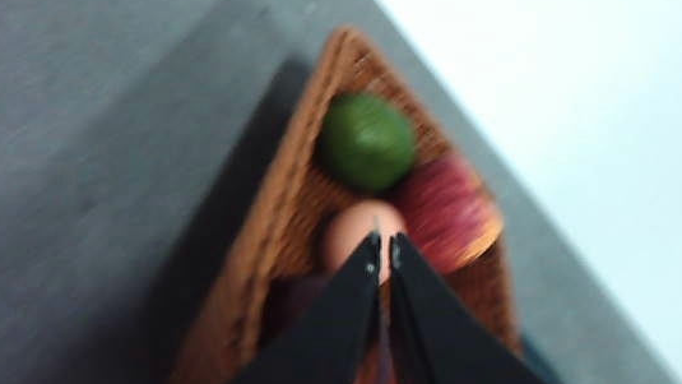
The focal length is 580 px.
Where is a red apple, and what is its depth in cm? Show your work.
Position in the image: (448, 209)
Edges: (417, 166), (477, 257)
Apparent span = √((477 - 417)² + (257 - 166)²) = 109 px
Actual span ≈ 7.0 cm
Distance from the camera = focal length × actual span / apparent span = 580 × 7.0 / 109 = 37.2 cm
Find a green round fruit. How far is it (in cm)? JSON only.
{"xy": [367, 138], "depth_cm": 34.8}
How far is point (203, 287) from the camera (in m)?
0.25
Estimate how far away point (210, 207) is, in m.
0.28
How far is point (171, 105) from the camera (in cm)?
30.0
